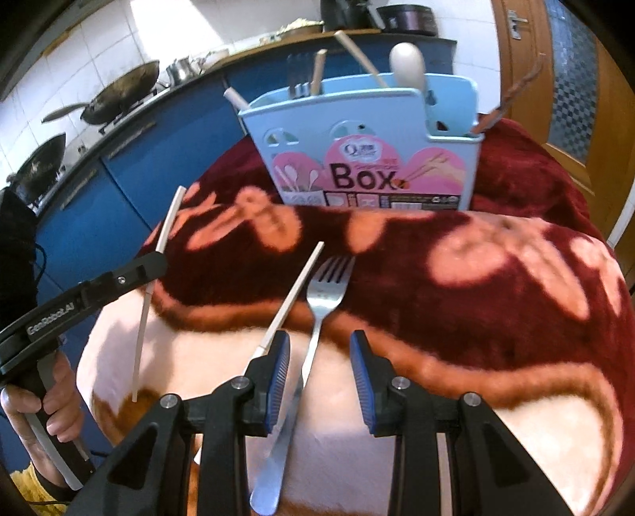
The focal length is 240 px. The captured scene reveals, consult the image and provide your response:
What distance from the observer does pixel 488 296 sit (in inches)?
4.99

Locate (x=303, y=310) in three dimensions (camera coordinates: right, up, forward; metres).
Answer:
(-0.010, -0.023, 0.155)

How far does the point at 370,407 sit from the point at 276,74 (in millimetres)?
769

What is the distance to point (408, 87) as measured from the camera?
14.3cm

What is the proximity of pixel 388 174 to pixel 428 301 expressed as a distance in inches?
3.94

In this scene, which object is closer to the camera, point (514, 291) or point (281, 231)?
point (514, 291)

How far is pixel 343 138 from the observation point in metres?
0.155

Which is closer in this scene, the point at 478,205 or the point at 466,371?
the point at 466,371

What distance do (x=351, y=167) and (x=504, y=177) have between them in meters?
0.179

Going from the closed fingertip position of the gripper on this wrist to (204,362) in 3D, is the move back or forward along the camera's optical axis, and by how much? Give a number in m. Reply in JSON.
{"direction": "forward", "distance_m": 0.020}

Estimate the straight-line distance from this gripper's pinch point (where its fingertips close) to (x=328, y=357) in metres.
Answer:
0.011

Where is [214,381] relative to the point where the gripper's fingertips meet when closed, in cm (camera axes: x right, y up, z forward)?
(-6.9, -3.3, 1.0)

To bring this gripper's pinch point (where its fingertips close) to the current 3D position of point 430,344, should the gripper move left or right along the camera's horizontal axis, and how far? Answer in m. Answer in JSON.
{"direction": "right", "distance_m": 0.061}

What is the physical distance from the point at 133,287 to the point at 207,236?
12.0 centimetres

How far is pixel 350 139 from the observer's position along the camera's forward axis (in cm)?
15.4

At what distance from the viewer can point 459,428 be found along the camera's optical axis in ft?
0.194

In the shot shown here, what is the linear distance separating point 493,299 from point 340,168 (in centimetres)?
14.7

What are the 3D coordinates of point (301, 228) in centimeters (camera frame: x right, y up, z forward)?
(-1.5, 4.0, 20.4)

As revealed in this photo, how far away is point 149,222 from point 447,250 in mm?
709

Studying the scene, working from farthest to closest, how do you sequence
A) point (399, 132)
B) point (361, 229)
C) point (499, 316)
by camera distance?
point (361, 229)
point (399, 132)
point (499, 316)

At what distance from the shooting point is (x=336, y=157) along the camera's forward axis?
17.1cm

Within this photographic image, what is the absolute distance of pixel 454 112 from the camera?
15.0 cm

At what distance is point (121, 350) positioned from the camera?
6.88 inches

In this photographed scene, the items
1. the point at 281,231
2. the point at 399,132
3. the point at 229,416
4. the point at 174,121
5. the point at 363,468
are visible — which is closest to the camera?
the point at 229,416

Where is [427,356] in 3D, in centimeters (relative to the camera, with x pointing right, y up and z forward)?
(5.9, -4.4, 11.8)

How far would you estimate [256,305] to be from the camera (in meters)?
0.168
